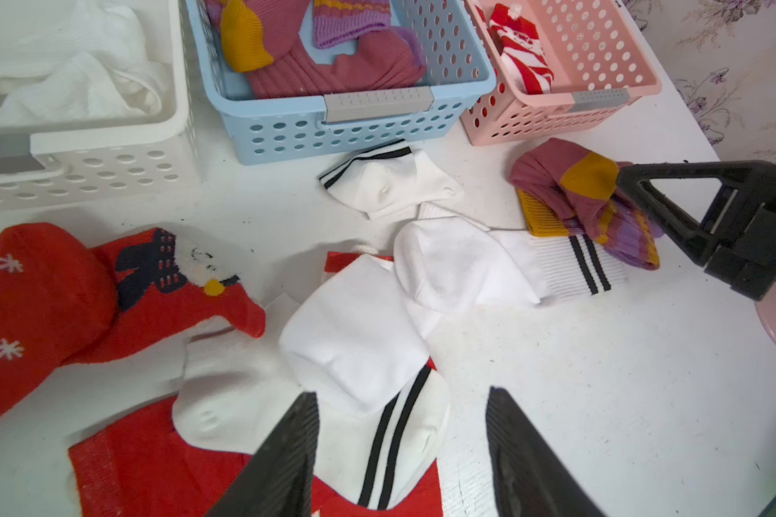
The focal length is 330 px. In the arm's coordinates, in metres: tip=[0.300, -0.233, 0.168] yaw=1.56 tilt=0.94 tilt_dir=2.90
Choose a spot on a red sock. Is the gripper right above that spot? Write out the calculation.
Red sock: pixel (38, 295)
Going straight down, the gripper lands at: (343, 394)
Error right in the image: about -0.166 m
Error up in the image: about 0.045 m
Image right, in the arm's axes = (cos(yaw), sin(yaw)) = (cos(1.56), sin(1.56)) = (0.011, 1.000)
Image up, in the arm's axes = (-sin(yaw), cos(yaw)) = (-1.000, 0.011)
Move = error right * image right + error up * image up = -0.166 * (0.011, 1.000) + 0.045 * (-1.000, 0.011) = (-0.047, -0.166) m
Goal = tip + move = (0.300, -0.233) + (-0.047, -0.166) = (0.253, -0.399) m
Length of the move = sqrt((-0.047)^2 + (-0.166)^2) = 0.173 m
Lined up (within 0.02 m)? 0.173 >= 0.02, so no
